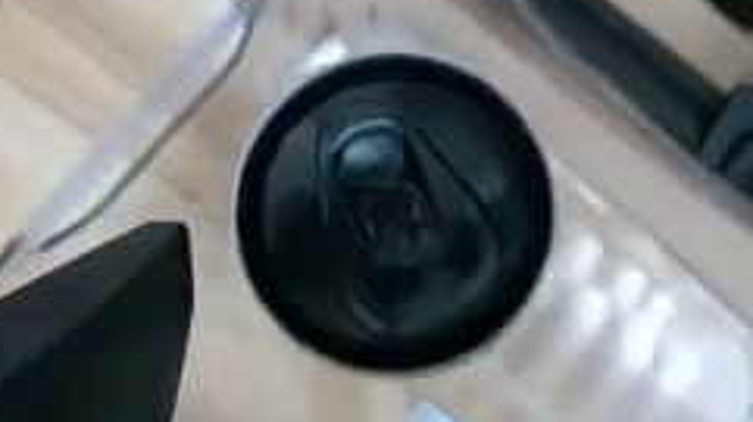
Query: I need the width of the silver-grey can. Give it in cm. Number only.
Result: 5.3
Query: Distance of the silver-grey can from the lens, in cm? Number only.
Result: 17.3
